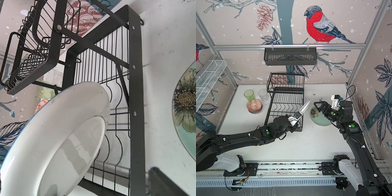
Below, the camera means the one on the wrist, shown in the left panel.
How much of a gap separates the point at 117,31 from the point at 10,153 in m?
0.42

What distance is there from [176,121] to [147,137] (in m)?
0.08

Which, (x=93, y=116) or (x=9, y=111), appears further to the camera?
(x=9, y=111)

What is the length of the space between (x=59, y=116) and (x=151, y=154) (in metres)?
0.25

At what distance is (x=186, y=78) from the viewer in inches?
11.14

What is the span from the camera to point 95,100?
0.19 meters

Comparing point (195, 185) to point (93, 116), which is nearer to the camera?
point (93, 116)

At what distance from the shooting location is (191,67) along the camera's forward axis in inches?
10.96

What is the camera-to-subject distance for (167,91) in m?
0.33

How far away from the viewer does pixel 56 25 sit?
0.21m

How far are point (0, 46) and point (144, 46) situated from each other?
75.3 centimetres

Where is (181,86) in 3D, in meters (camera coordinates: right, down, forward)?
(0.142, -0.020, 0.285)

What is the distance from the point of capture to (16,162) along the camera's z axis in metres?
0.13

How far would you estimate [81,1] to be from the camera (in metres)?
0.53

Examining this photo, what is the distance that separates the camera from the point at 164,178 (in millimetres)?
90

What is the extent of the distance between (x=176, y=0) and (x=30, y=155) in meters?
0.41

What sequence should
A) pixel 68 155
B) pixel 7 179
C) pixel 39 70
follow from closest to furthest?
pixel 7 179 < pixel 68 155 < pixel 39 70

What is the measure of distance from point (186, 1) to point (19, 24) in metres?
0.62

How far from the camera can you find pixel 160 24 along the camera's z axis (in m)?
0.37

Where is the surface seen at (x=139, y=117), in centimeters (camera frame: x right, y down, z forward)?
(8.1, 3.6, 32.5)

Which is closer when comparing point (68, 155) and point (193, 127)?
point (68, 155)

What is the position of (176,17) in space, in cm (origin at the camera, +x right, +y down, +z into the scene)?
(16.8, -16.7, 34.9)

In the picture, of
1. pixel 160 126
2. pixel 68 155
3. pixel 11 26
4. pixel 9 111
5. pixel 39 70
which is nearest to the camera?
pixel 68 155
